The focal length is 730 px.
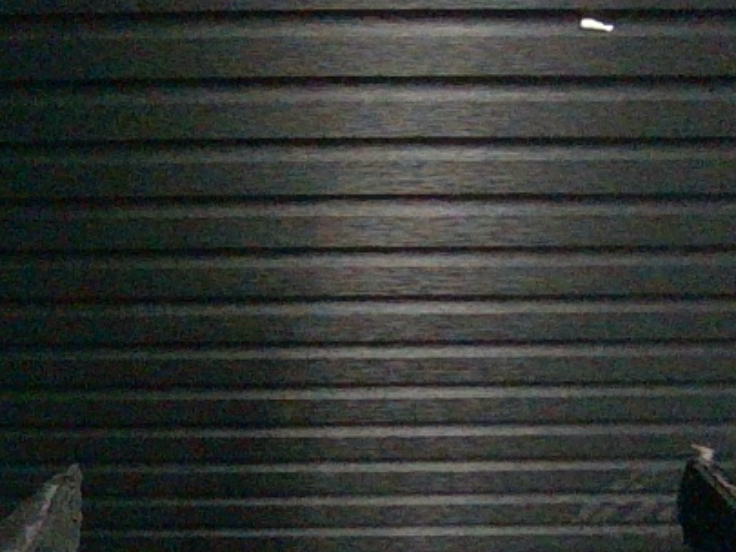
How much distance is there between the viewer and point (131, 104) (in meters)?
0.258

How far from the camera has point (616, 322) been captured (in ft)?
1.057

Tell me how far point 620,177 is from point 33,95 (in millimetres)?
218

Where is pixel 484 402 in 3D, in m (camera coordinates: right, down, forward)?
(0.053, 0.058, 0.338)

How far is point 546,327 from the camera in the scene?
320 millimetres

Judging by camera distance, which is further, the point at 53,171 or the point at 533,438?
the point at 533,438

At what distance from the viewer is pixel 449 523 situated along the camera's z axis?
0.372m

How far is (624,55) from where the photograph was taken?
10.60 inches

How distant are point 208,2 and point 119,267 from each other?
10.7 centimetres

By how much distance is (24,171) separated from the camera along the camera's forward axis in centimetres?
26.5

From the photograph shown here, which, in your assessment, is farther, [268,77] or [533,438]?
[533,438]

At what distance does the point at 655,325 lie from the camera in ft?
1.062

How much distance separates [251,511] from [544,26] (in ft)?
0.835

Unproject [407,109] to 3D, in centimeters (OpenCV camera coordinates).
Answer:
(1.4, -5.9, 26.9)

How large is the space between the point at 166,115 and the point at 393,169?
8.5cm

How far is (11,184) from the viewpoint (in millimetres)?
267

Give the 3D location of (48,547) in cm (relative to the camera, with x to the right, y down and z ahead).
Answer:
(-3.8, 3.2, 8.2)

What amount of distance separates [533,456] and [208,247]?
0.186m

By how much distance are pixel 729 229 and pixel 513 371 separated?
102mm

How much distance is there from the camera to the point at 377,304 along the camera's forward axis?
310 millimetres

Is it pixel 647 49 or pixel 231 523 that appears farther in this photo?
pixel 231 523
